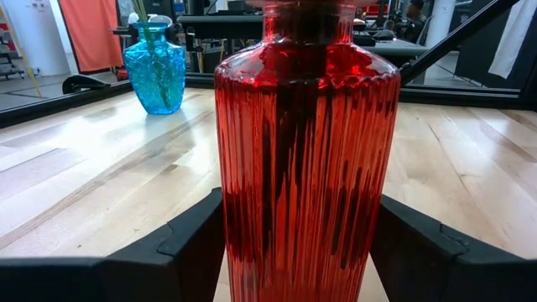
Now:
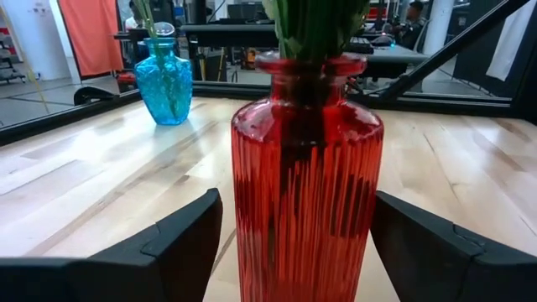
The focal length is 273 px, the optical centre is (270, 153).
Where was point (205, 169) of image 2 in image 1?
[195, 158]
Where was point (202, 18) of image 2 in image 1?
[200, 9]
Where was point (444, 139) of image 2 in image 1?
[450, 130]
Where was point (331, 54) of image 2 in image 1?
moved
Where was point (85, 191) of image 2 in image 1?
[63, 180]
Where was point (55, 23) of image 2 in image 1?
[54, 18]
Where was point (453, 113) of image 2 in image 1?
[458, 105]
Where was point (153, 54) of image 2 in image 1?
[143, 39]
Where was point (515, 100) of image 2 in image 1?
[524, 91]
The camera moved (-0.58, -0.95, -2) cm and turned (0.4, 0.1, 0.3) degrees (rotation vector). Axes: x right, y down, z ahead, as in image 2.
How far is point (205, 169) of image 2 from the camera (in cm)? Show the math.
In image 1: (195, 158)
Lens distortion: small
Without the rotation = (195, 158) rotated by (-0.4, -0.1, -0.3) degrees = (195, 160)
Shift in x = 195 − 205 = -10 px
Pixels from centre = 195 − 270 = -75 px
Depth = (focal length × move right − pixels from centre × move ahead) / shift = (273 × (-0.58) − (-75) × (-2)) / (-10) = (-158.34 − 150) / (-10) = -308.34 / (-10) = 30.8 cm
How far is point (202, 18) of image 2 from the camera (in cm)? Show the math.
In image 1: (200, 9)
Lens distortion: small
Without the rotation = (200, 9) rotated by (-0.4, -0.1, -0.3) degrees = (199, 12)
Shift in y = 12 − 18 = -6 px, too small to triangulate
Depth by eye ≈ 93.8 cm
